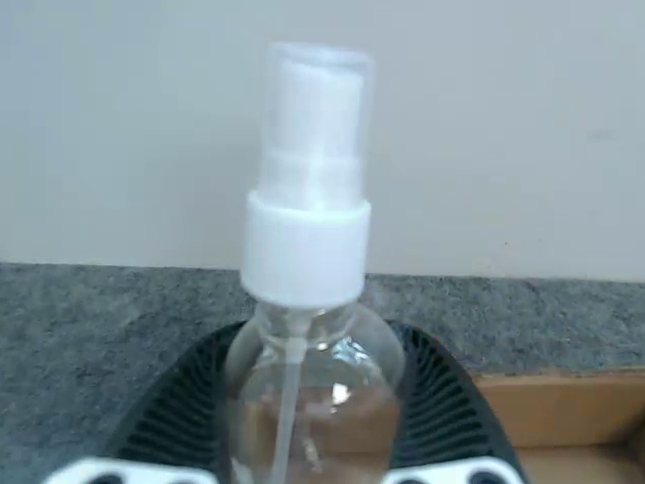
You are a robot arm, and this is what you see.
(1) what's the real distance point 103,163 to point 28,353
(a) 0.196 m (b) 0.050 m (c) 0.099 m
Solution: (c)
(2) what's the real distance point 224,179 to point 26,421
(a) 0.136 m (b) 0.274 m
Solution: (a)
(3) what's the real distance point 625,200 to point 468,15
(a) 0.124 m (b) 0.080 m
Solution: (a)
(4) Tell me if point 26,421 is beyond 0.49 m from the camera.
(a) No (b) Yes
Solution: (a)
